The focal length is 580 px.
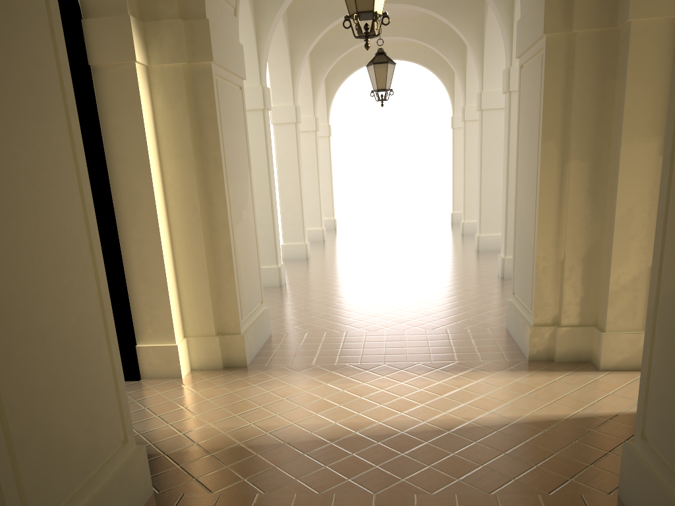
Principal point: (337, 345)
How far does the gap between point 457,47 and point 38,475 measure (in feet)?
59.8

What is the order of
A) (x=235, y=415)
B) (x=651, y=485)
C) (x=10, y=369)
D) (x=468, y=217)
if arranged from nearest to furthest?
(x=10, y=369) < (x=651, y=485) < (x=235, y=415) < (x=468, y=217)

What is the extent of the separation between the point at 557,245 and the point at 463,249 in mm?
9663

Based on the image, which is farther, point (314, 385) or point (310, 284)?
point (310, 284)

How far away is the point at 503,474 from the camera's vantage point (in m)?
4.53

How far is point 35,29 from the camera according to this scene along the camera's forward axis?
3.29 meters

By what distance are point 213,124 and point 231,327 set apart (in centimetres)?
241

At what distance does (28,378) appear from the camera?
3149mm

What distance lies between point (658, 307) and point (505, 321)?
5.26 m

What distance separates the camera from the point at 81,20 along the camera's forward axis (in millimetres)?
6000

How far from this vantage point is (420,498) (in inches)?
168

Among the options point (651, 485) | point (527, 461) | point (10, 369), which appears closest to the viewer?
point (10, 369)

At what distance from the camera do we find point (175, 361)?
705cm

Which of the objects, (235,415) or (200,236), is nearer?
(235,415)

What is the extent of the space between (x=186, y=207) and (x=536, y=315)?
4.36m

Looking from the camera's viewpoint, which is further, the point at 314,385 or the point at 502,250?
the point at 502,250

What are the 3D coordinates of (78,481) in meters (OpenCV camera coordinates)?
(-1.62, 0.85, 3.60)

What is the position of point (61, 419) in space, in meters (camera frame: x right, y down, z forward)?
(-1.65, 0.44, 3.44)

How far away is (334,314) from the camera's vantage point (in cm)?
978

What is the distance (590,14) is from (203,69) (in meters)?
4.11

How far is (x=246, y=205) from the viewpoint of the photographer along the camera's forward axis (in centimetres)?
774

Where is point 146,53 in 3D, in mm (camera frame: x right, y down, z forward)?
(-2090, -3188, 6299)

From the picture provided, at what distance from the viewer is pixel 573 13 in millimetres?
5870
